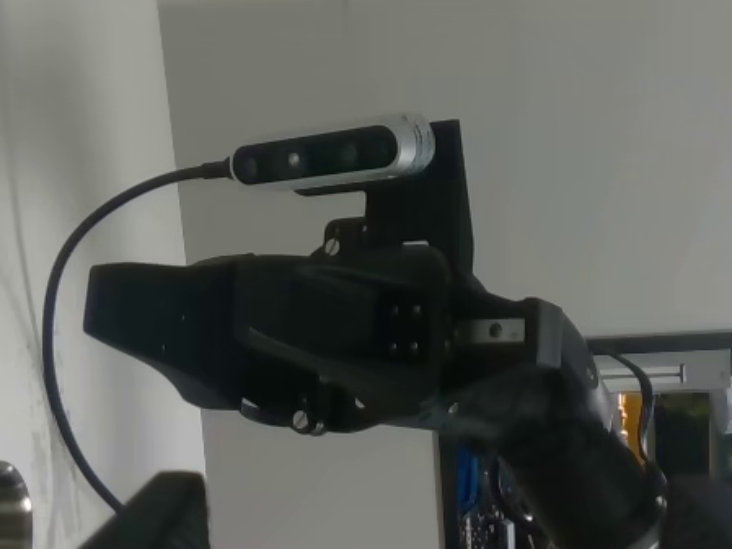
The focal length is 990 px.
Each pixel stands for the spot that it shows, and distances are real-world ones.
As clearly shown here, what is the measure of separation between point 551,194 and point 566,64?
4.56 inches

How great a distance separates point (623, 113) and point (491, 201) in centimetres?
14.1

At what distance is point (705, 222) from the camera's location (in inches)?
34.87

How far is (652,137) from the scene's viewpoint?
877 mm

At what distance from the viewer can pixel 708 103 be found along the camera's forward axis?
2.853ft

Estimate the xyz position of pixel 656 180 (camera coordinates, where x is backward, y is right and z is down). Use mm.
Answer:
(-882, 262, -85)

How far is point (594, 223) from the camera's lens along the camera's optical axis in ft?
2.917

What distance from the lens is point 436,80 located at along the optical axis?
87.3 centimetres

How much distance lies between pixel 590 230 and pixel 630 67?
148 millimetres

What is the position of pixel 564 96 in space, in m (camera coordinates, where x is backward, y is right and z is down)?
(-0.873, 0.177, -0.158)

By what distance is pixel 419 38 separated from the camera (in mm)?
868

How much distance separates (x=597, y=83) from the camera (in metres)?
0.871

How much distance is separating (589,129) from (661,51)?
0.300 feet

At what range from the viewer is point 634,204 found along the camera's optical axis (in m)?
0.886

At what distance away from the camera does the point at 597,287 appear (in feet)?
2.941

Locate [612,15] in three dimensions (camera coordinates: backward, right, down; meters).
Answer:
(-0.860, 0.216, -0.228)
